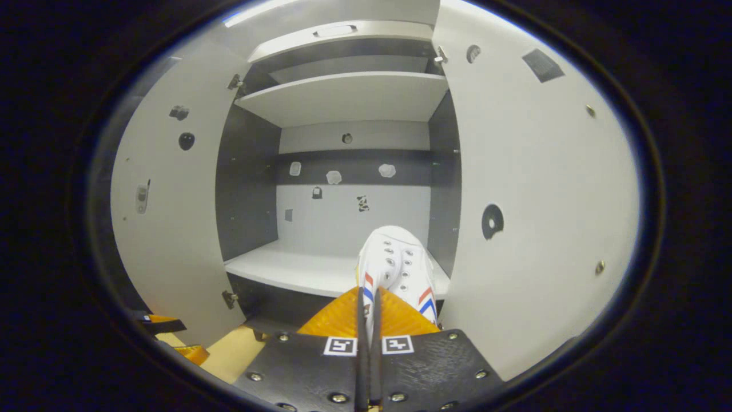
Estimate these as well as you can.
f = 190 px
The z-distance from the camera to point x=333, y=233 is 57.3 cm.
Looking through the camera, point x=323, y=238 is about 57.8 cm away.
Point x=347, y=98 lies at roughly 35.6 cm from the camera.
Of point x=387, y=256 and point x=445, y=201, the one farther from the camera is point x=445, y=201.
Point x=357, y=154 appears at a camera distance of 53.6 cm.
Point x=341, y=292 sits 27.6 cm from the camera.
